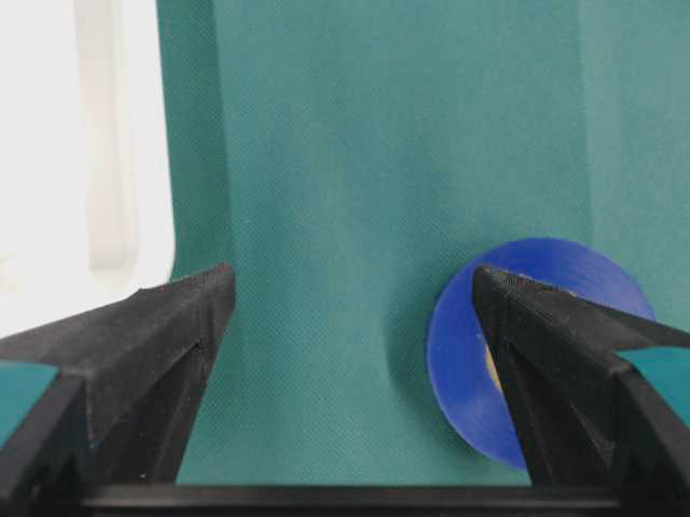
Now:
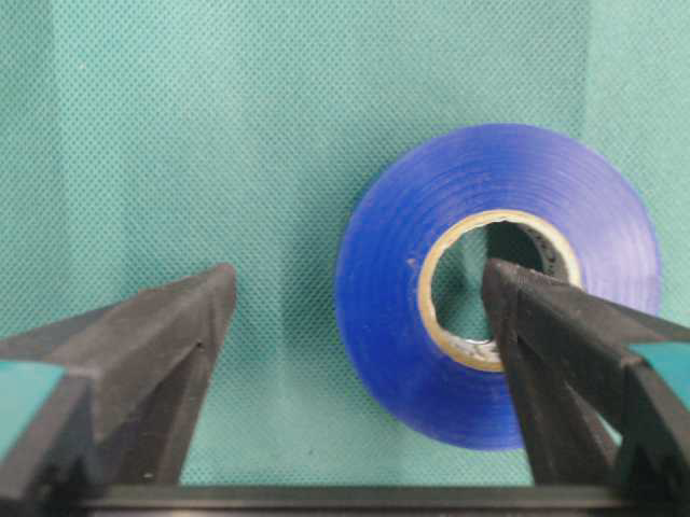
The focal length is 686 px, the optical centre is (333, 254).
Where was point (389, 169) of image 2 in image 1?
[458, 273]
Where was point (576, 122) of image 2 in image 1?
[587, 235]
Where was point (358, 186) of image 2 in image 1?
[437, 288]
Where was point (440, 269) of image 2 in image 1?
hidden
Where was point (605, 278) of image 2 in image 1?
hidden
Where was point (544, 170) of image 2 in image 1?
[566, 268]
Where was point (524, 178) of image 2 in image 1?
[552, 274]
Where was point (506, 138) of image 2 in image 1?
[537, 248]
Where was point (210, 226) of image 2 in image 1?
[335, 322]
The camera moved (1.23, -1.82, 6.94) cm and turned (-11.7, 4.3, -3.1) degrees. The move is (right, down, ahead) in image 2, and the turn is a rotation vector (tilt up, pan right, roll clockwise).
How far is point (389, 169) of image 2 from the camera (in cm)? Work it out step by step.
Match in image 1: (458, 273)
Lens distortion: small
With the camera's turn undone = (458, 273) rotated by (11.7, -4.3, 3.1) degrees = (409, 138)
Parallax in y = 138 - 169 = -31 px
Pixels from centre = 138 - 254 = -116 px
Depth = (focal length * move down - pixels from centre * move ahead) / parallax = (686 * (-1.82) - (-116) * 6.94) / (-31) = (-1248.52 - (-805.04)) / (-31) = -443.48 / (-31) = 14.3 cm
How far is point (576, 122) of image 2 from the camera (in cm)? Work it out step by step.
Match in image 1: (587, 235)
Lens distortion: small
With the camera's turn undone = (587, 235) rotated by (11.7, -4.3, 3.1) degrees = (540, 107)
Parallax in x = 540 - 576 = -36 px
Pixels from centre = 540 - 333 = 207 px
Depth = (focal length * move right - pixels from centre * move ahead) / parallax = (686 * 1.23 - 207 * 6.94) / (-36) = (843.78 - 1436.58) / (-36) = -592.8 / (-36) = 16.5 cm
